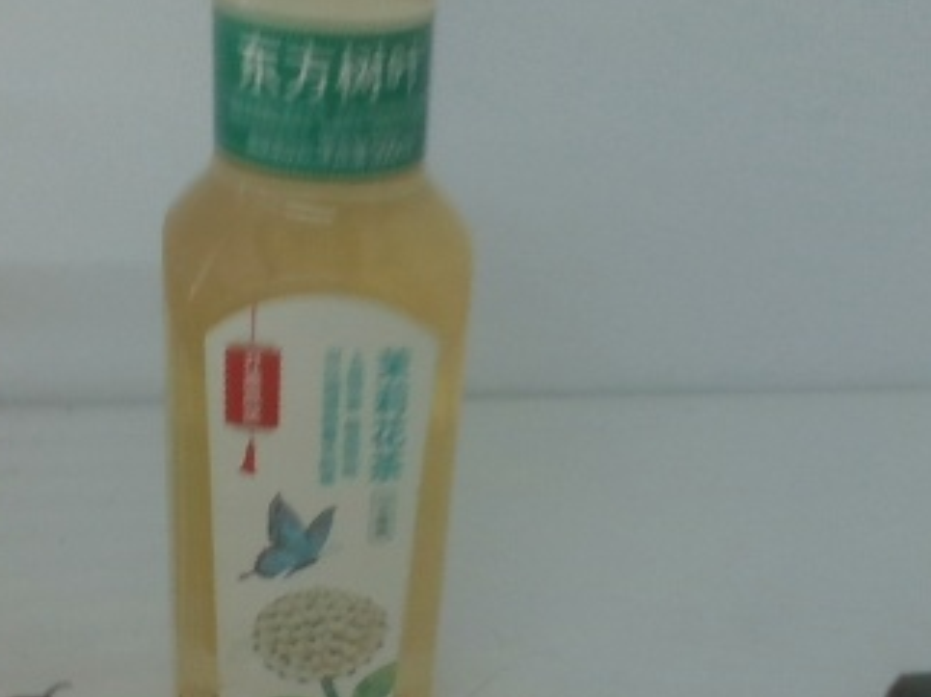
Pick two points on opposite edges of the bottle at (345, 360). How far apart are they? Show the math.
Actual span ≈ 5.7 cm
Opposite edges: (169, 360), (461, 360)
Span in the image = 461 - 169 = 292 px
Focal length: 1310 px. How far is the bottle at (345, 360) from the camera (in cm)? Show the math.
Distance from the camera = focal length × actual span / span in the image = 1310 × 5.7 / 292 = 25.6 cm
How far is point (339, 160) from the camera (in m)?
0.232
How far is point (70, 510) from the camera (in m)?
0.407
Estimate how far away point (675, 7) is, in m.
0.425
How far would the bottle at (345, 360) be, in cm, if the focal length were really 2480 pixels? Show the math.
Distance from the camera = focal length × actual span / span in the image = 2480 × 5.7 / 292 = 48.4 cm
